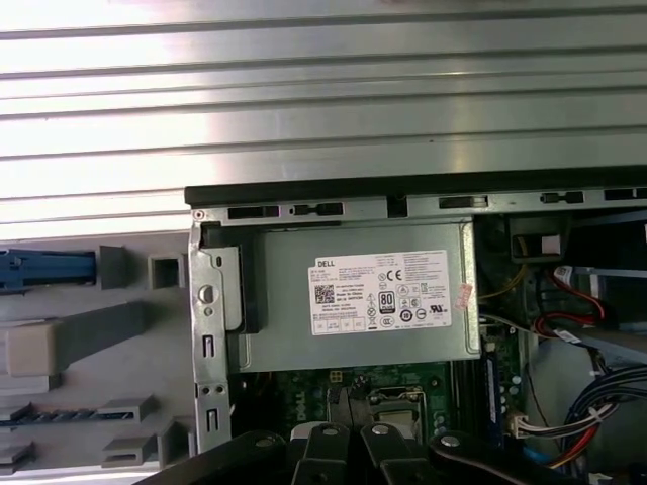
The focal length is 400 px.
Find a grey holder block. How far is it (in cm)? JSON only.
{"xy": [124, 452], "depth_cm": 34.0}
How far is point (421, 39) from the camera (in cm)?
38.5
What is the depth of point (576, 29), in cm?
38.8
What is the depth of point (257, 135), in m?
0.380
